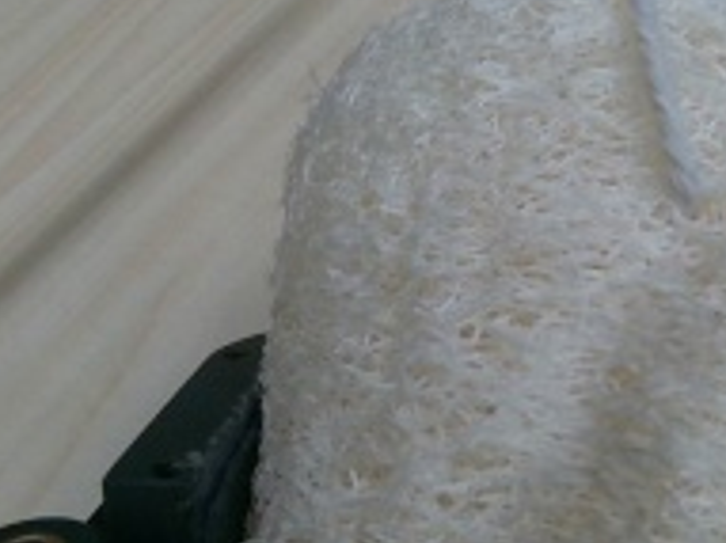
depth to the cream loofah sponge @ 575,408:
2 in.
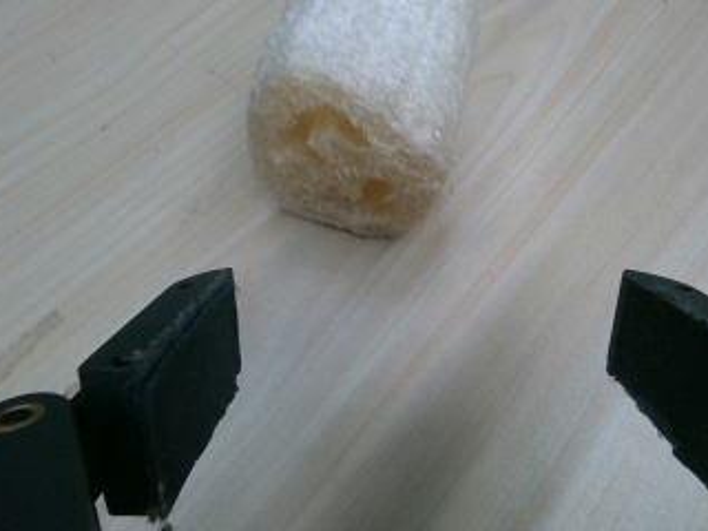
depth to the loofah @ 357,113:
5 in.
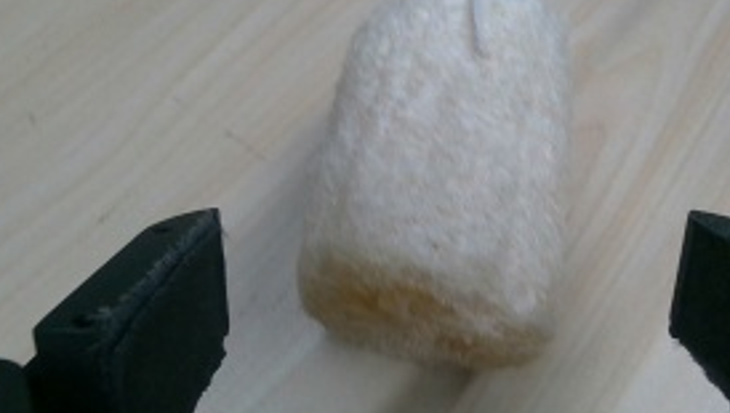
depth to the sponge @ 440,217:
4 in.
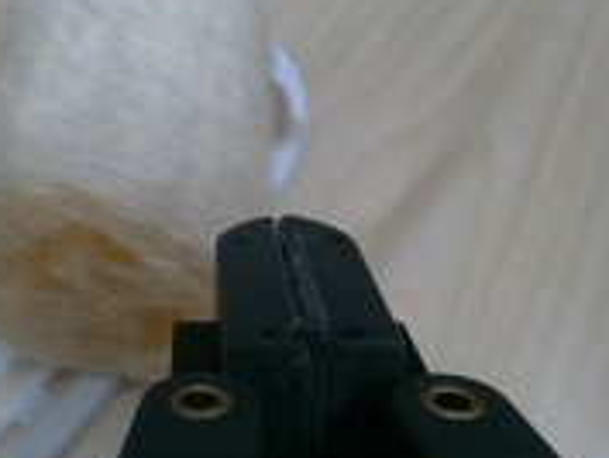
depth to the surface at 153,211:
5 in.
